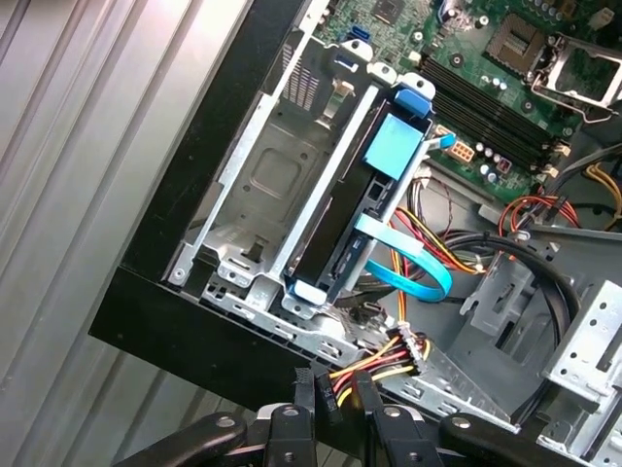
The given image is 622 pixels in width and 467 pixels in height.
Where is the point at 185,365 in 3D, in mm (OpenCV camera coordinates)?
(-57, 58, 174)

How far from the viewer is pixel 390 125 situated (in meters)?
0.186

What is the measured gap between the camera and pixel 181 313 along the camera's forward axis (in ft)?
0.562

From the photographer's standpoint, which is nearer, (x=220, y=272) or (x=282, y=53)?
(x=282, y=53)

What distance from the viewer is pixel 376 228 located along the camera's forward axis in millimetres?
182

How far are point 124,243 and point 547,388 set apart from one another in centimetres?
33.6

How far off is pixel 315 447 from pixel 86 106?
1.125ft

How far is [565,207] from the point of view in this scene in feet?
1.003

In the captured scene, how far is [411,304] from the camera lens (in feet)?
1.182

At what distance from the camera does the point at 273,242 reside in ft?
1.102

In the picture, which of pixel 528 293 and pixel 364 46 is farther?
pixel 528 293

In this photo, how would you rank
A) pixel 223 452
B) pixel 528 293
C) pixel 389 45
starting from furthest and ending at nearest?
1. pixel 528 293
2. pixel 389 45
3. pixel 223 452

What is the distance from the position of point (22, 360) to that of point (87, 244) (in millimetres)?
123

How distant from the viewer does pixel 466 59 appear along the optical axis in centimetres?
32.4

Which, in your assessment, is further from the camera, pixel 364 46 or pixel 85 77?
pixel 85 77

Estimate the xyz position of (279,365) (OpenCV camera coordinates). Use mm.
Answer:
(-15, 58, 177)

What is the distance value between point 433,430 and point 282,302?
0.098 metres

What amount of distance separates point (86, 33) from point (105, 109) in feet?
0.205

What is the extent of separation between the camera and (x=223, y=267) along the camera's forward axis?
0.610 ft

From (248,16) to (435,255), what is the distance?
0.647 ft

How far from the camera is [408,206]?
1.057 ft

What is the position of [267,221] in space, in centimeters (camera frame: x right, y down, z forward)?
(-3.8, -1.5, 33.9)

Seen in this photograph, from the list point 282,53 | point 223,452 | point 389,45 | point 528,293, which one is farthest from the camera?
point 528,293
